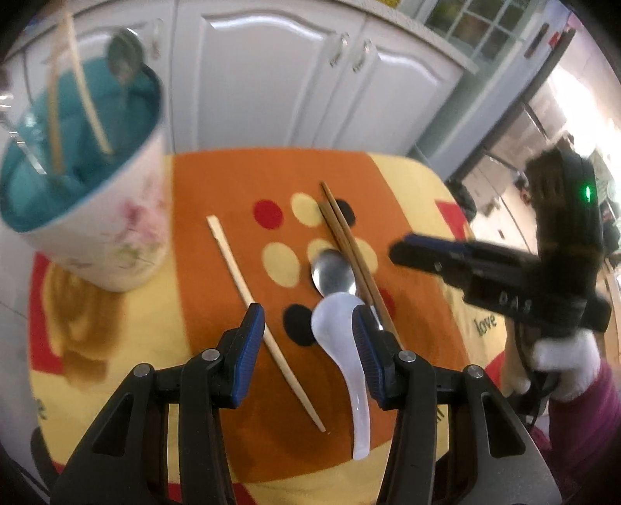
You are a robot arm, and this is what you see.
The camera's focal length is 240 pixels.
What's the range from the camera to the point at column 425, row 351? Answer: Roughly 0.199 m from the viewpoint.
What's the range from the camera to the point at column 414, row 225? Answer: Roughly 0.277 m from the viewpoint.
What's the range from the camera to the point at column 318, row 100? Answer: Roughly 0.589 m from the viewpoint.
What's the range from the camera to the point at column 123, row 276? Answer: Roughly 0.129 m from the viewpoint.
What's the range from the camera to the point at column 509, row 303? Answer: Roughly 0.087 m from the viewpoint.
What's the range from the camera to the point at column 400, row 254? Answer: Roughly 0.161 m from the viewpoint.
